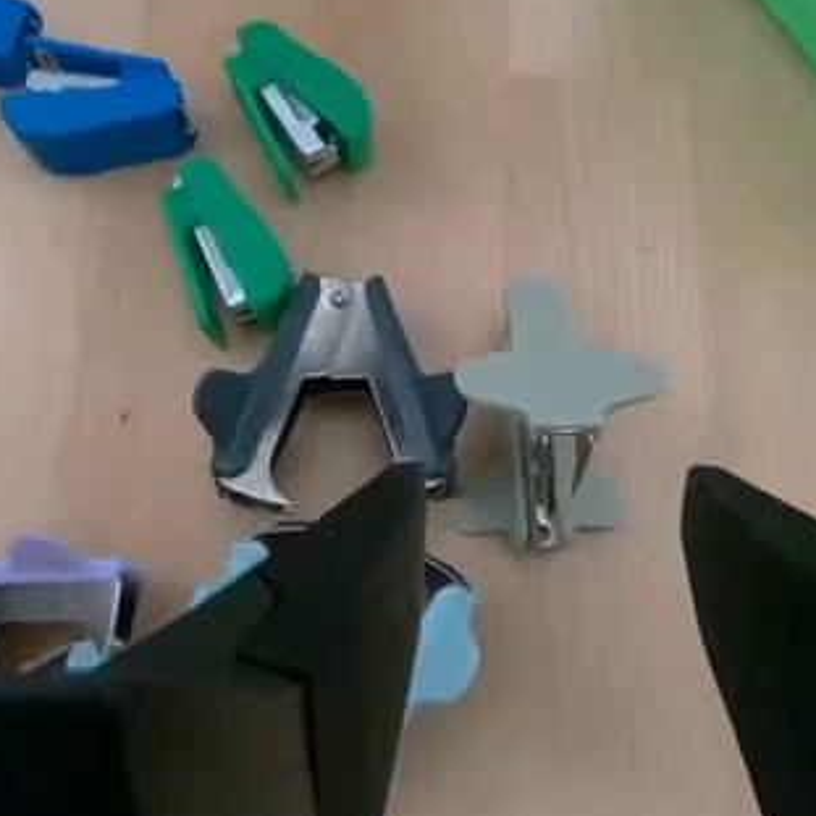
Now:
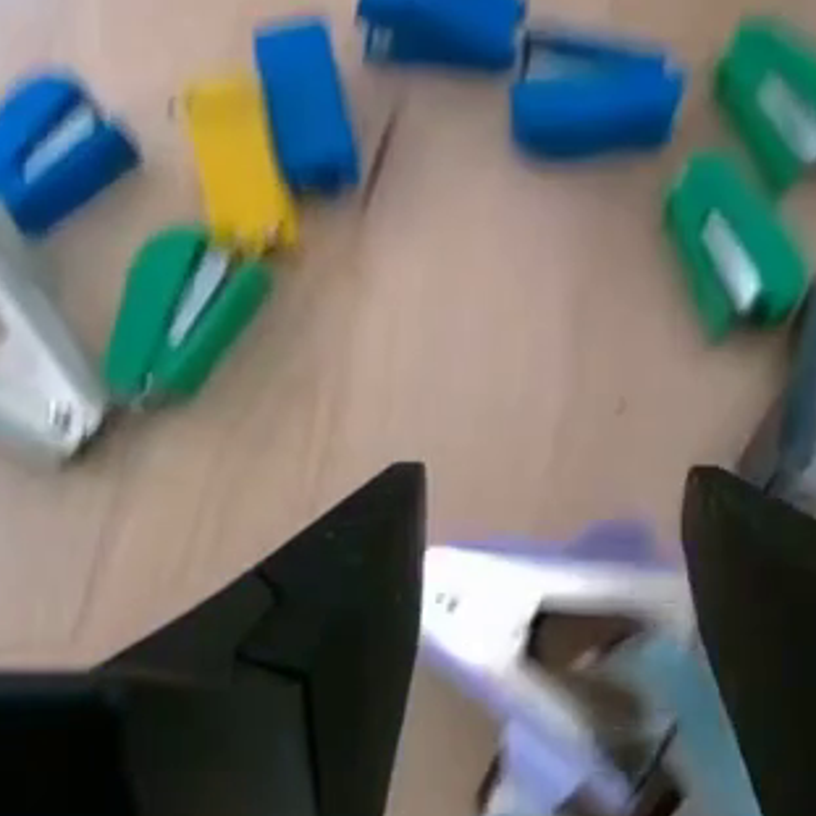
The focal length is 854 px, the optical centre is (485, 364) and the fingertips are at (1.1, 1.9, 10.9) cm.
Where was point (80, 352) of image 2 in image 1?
out of view
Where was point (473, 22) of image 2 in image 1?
out of view
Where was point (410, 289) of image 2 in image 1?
out of view
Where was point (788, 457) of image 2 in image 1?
[223, 458]
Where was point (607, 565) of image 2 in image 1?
[45, 578]
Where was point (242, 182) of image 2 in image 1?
out of view
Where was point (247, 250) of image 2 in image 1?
out of view
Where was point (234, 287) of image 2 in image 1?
out of view
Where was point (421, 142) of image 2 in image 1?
out of view
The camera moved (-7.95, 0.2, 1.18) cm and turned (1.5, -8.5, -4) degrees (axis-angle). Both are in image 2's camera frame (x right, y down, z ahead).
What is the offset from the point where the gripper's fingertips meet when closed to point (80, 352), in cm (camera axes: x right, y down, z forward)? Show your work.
Same point in image 1: out of view, so can't triangulate
Depth ~ 17.6 cm
Right of the camera = (x - centre x) * depth / focal length = (80 - 485) * 17.6 / 854 = -8.3 cm
Down from the camera = (y - centre y) * depth / focal length = (352 - 364) * 17.6 / 854 = -0.2 cm
From the fingertips = (right, down, depth) - fingertips = (-8.3, -0.2, 17.6) - (1.1, 1.9, 10.9) = (-9.4, -2.1, 6.7) cm
If I closed now, would that point be between the fingertips? no
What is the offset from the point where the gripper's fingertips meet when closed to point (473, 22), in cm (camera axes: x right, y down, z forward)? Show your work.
Same point in image 1: out of view, so can't triangulate
Depth ~ 19.5 cm
Right of the camera = (x - centre x) * depth / focal length = (473 - 485) * 19.5 / 854 = -0.3 cm
Down from the camera = (y - centre y) * depth / focal length = (22 - 364) * 19.5 / 854 = -7.8 cm
From the fingertips = (right, down, depth) - fingertips = (-0.3, -7.8, 19.5) - (1.1, 1.9, 10.9) = (-1.4, -9.7, 8.6) cm
If I closed now, would that point be between the fingertips? no
